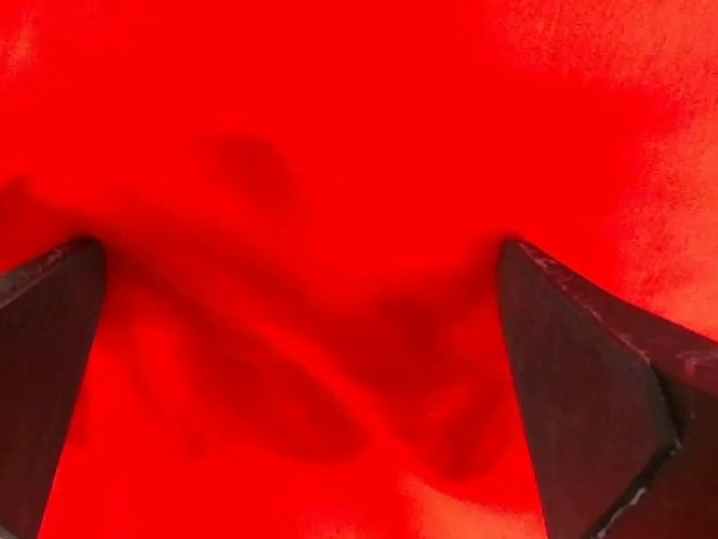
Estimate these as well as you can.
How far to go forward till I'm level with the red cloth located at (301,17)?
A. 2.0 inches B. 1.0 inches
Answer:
B
